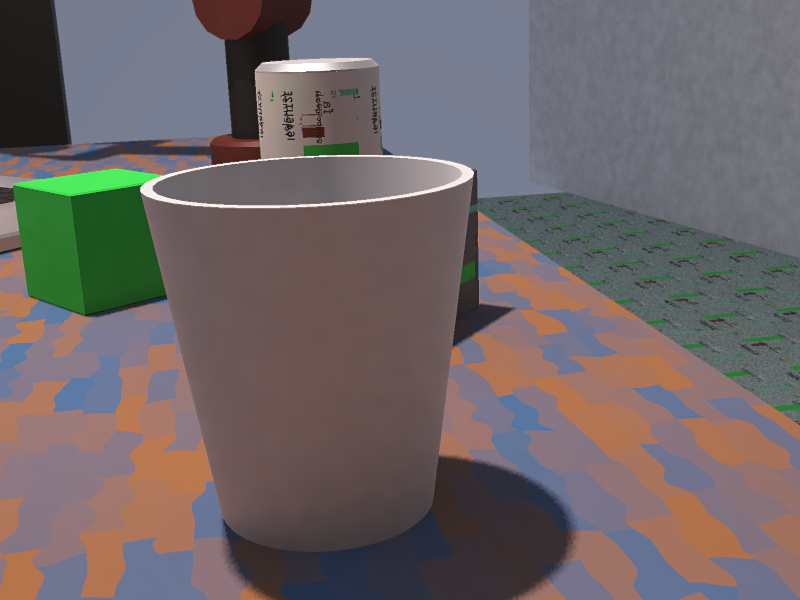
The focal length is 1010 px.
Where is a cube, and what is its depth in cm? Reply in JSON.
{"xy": [88, 241], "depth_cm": 48.2}
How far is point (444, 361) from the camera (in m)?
0.27
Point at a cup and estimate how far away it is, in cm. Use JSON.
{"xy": [316, 335], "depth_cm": 24.0}
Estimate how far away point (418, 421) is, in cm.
26.3
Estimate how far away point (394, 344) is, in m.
0.25
